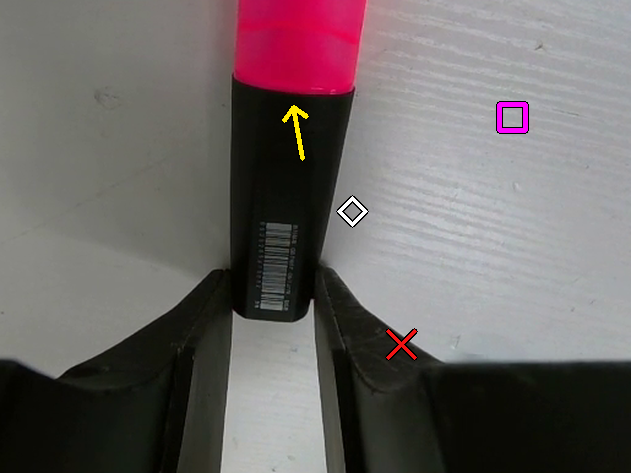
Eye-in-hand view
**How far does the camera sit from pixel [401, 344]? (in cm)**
9

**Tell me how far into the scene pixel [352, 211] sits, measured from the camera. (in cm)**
14

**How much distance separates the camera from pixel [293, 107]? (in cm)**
10

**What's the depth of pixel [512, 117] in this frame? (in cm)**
12

